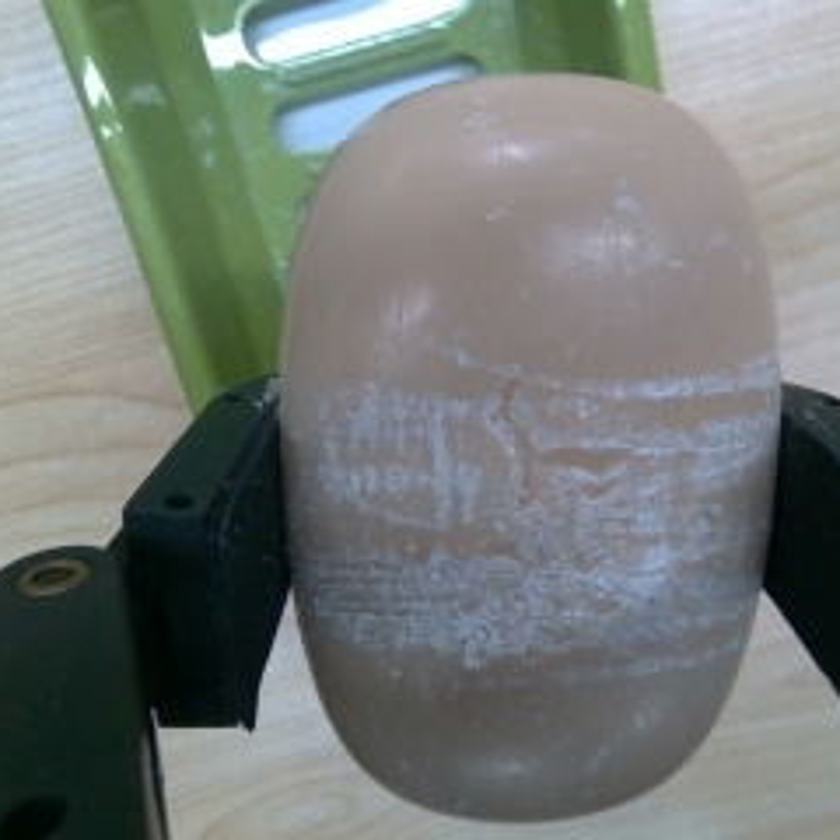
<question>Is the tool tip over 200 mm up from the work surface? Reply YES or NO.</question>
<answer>NO</answer>
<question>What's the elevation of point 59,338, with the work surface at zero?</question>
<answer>0 mm</answer>
